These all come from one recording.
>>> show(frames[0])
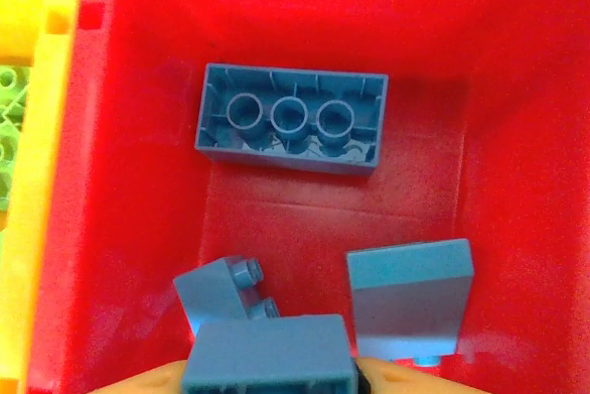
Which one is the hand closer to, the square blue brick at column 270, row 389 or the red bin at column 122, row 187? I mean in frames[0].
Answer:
the square blue brick
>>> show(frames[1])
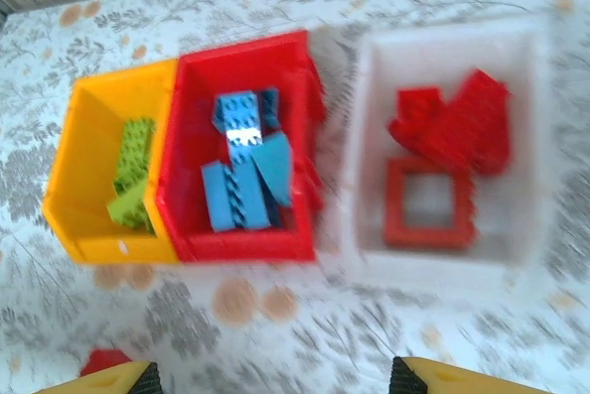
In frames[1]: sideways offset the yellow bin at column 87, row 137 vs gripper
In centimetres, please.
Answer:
left: 18.2 centimetres
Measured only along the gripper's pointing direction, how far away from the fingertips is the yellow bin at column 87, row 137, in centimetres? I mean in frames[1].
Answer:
32.4 centimetres
